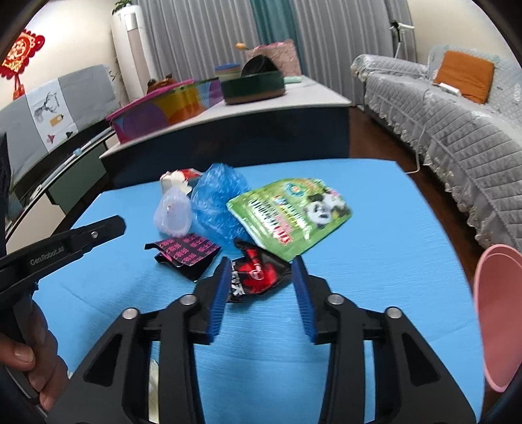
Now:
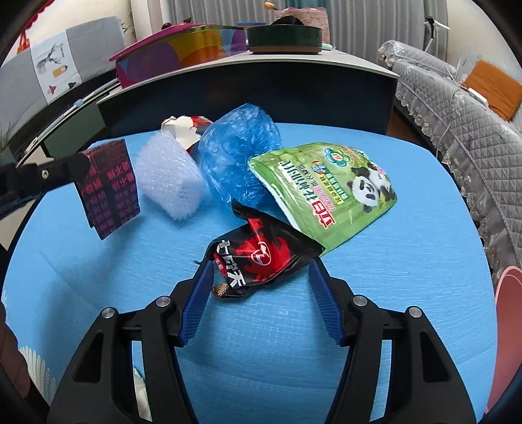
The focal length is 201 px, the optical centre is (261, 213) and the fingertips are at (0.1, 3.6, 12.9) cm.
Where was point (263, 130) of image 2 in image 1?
[232, 181]
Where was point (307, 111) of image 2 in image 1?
[279, 150]
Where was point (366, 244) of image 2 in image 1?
[322, 253]
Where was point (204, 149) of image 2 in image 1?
[196, 208]
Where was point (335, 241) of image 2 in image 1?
[293, 253]
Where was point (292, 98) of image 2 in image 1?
[262, 143]
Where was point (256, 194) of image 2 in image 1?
[243, 230]
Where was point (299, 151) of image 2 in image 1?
[264, 189]
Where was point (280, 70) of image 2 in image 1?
[248, 121]
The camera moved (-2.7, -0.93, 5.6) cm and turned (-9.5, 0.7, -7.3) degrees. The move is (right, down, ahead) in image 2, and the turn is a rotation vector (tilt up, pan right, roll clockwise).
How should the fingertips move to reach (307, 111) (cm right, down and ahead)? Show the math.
Same point in image 1: (279, 150)
Lens distortion: too large to triangulate
Depth ≈ 25.8 cm
Right of the camera ≈ 6.8 cm
Down from the camera ≈ -14.8 cm
From the fingertips = (right, down, depth) − fingertips = (6.8, -14.8, 25.8) − (0.1, 3.6, 12.9) = (6.7, -18.4, 12.9) cm
Is that point where the fingertips would close? no
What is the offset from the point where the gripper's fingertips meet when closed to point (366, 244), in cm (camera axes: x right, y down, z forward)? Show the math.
Same point in image 1: (322, 253)
Lens distortion: too large to triangulate
Depth ≈ 13.9 cm
Right of the camera ≈ 8.2 cm
Down from the camera ≈ 2.4 cm
From the fingertips = (right, down, depth) − fingertips = (8.2, 2.4, 13.9) − (0.1, 3.6, 12.9) = (8.1, -1.2, 1.0) cm
Is that point where the fingertips would close? no
